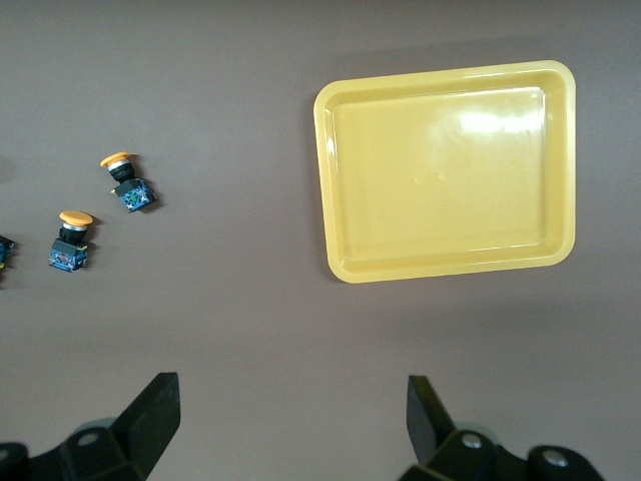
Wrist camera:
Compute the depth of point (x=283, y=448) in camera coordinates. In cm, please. Point (x=283, y=448) sits about 60.0 centimeters away.
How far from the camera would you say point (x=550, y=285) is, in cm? Point (x=550, y=285) sits about 55.4 centimeters away.
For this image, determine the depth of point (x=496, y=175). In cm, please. Its depth is about 53.2 centimeters.
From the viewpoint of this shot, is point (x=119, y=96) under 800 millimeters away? Yes
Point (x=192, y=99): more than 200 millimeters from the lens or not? Yes
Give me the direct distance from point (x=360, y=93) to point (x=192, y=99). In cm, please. Just about 22.6 centimeters.
